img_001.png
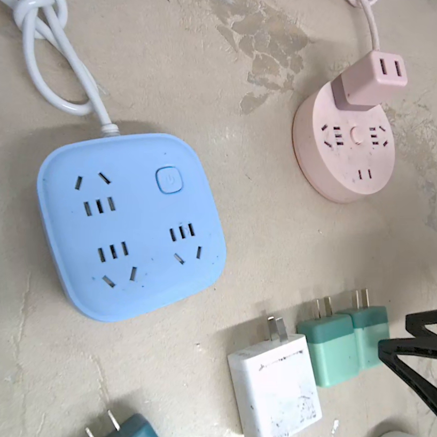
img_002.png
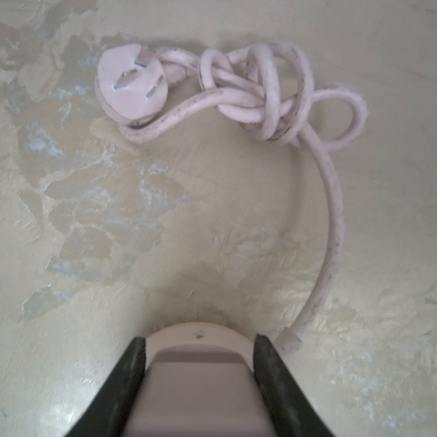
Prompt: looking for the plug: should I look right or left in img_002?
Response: Left.

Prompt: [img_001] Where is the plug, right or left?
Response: Right.

